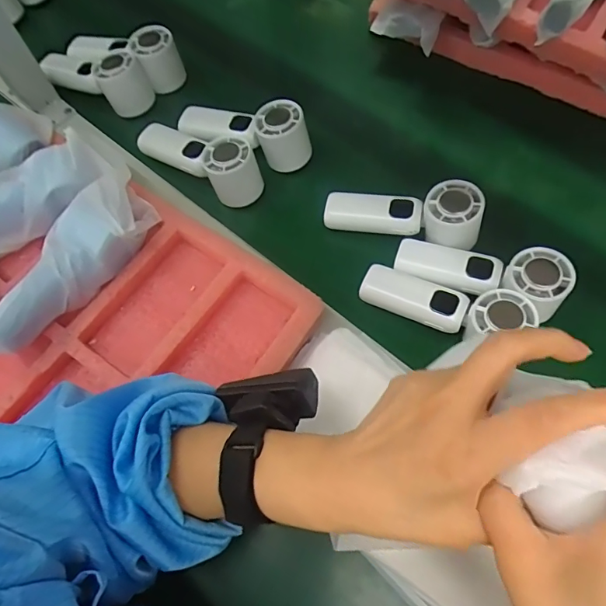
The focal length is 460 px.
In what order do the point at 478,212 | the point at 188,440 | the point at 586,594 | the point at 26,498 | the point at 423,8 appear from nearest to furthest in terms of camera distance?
the point at 586,594 < the point at 26,498 < the point at 188,440 < the point at 478,212 < the point at 423,8

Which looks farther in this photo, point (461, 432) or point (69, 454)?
point (69, 454)

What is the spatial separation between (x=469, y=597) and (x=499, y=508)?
164mm

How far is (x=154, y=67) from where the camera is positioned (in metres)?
0.55

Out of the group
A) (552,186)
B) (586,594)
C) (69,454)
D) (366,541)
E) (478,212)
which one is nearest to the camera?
(586,594)

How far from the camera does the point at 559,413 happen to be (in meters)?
0.20

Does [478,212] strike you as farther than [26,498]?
Yes

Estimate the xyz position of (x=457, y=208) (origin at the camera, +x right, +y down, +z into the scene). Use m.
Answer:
(0.147, -0.090, 0.437)

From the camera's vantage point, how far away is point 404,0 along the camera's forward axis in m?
0.55

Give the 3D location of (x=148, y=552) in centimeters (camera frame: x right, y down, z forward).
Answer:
(-9.6, 15.4, 28.3)

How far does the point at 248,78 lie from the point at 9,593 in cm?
58.3

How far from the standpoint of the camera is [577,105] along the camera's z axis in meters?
0.55

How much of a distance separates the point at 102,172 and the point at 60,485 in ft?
1.03

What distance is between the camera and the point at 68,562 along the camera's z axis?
0.26 metres

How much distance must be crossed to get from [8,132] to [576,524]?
0.63 m

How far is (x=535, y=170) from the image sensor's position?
0.61 meters

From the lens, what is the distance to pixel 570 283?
0.40 metres

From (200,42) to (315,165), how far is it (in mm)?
238

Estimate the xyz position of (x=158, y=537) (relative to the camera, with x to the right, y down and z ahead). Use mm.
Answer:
(-90, 146, 286)

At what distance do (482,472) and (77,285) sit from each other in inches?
14.74

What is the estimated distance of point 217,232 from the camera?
1.617ft

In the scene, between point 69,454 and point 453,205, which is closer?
point 69,454

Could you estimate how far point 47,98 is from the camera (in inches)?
21.80
